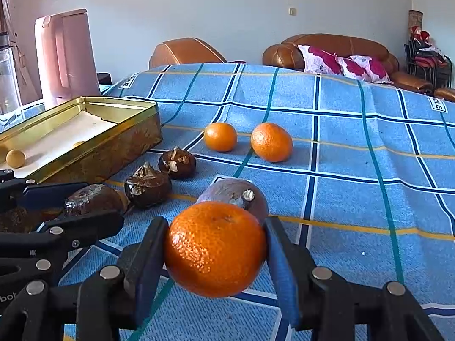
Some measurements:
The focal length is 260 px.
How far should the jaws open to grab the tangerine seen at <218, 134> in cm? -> approx. 4.0 cm
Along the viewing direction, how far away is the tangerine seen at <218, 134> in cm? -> approx. 30.3 cm
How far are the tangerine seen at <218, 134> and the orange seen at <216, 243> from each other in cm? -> approx. 21.7 cm
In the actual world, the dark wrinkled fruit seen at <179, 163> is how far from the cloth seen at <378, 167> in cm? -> approx. 22.6 cm
